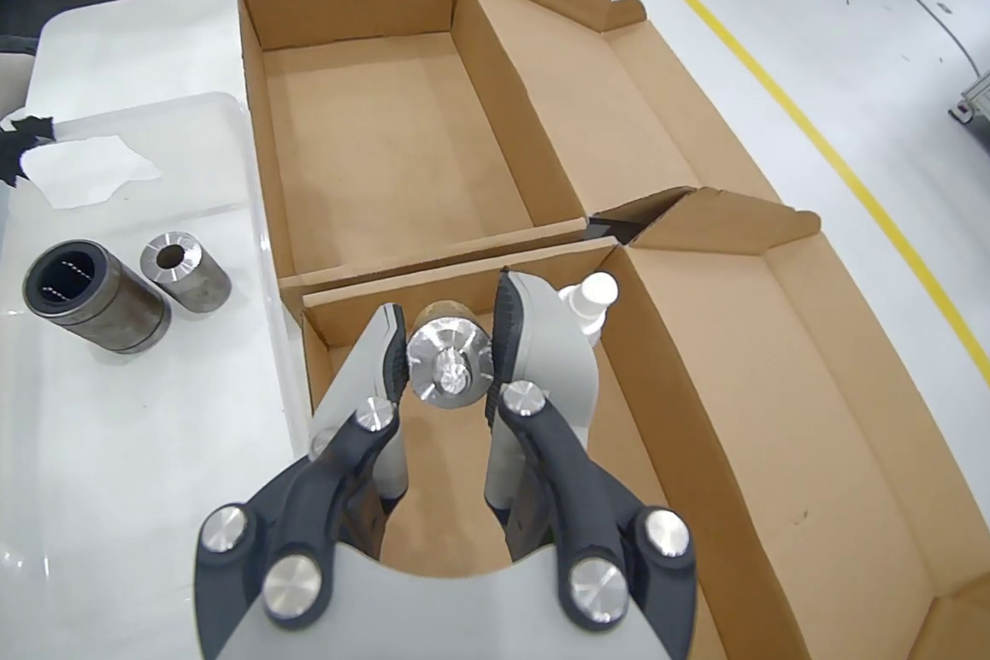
Would a gripper entering from the left border of the photo reach the dark cylindrical bushing sooner than one entering from the right border? -> Yes.
To avoid crossing, the arm entering from the image's left edge should take which object, the small white bottle @ (592,295) or the dark cylindrical bushing? -> The dark cylindrical bushing.
